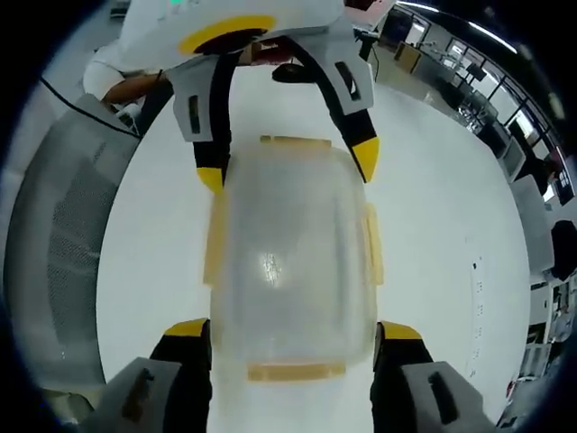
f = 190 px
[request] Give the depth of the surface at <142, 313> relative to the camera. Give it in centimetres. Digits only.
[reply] 15.2
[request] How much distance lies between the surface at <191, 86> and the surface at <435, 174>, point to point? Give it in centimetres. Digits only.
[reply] 36.9
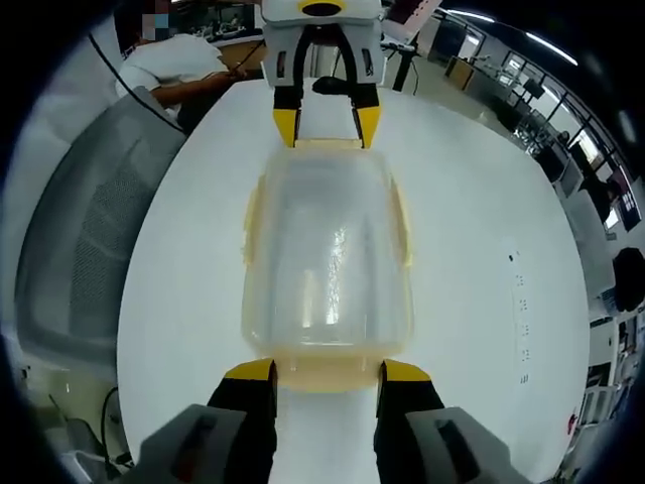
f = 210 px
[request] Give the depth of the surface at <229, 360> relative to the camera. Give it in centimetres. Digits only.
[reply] 18.0
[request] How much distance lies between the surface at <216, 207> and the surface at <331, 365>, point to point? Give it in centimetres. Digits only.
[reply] 23.3
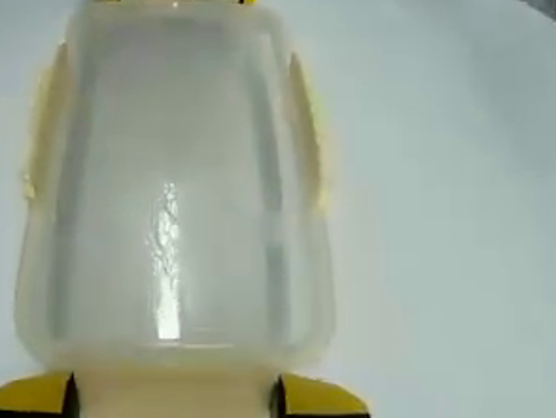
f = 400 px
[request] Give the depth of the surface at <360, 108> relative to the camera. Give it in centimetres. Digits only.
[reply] 25.2
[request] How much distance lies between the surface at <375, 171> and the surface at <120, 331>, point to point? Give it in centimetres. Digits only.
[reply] 17.2
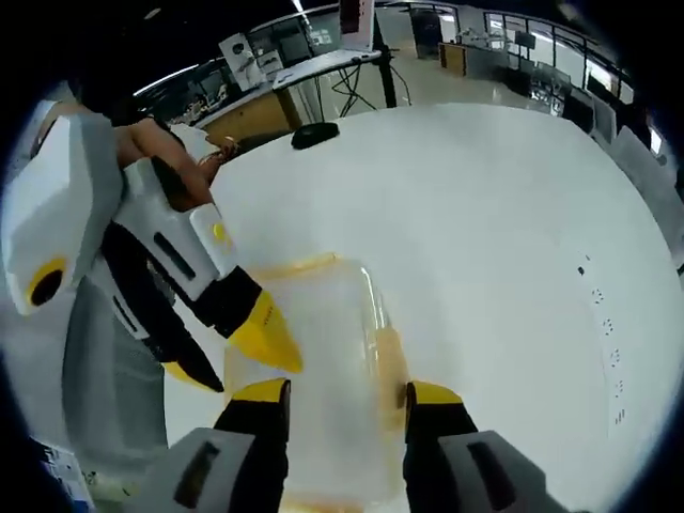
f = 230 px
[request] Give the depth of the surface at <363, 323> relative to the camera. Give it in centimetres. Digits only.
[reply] 20.7
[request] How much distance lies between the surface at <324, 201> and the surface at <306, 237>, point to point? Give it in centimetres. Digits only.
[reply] 6.4
